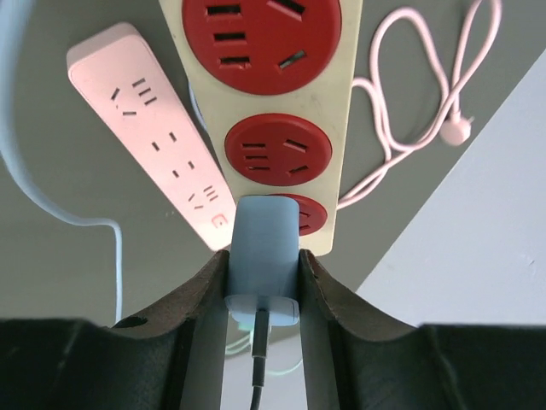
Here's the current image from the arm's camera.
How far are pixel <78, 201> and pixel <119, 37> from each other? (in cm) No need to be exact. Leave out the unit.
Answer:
13
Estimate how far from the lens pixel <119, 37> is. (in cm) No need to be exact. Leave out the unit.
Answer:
17
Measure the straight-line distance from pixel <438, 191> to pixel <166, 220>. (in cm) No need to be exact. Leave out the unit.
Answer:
47
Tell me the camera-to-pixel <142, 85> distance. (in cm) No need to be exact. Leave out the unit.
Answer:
19
